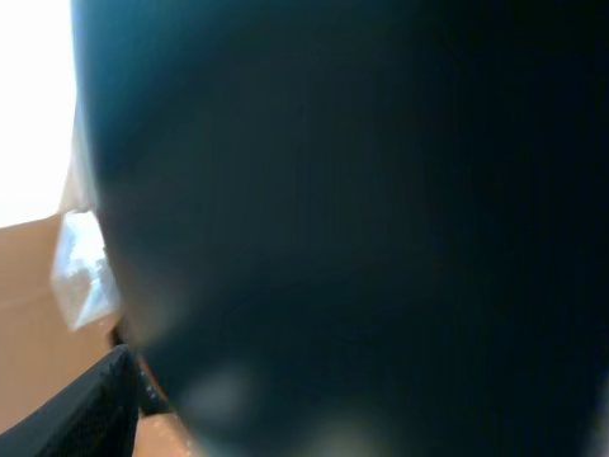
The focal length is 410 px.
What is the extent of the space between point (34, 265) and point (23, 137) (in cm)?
48.6

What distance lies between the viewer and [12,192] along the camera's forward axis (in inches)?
36.80

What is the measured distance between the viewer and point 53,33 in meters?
0.573

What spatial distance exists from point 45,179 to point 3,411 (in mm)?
583

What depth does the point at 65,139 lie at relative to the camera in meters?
0.846

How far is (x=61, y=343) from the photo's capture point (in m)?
1.072

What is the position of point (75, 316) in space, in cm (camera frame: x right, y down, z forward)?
(-48.2, 18.6, 82.3)

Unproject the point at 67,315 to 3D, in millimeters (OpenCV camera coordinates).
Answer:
(-494, 182, 816)

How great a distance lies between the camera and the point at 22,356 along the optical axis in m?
1.006

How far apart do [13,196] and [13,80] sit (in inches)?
17.91

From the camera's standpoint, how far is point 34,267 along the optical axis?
3.602 ft

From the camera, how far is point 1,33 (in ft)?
1.747

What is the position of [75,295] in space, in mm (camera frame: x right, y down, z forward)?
(-491, 143, 840)

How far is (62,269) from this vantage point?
837 millimetres

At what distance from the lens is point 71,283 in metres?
0.845
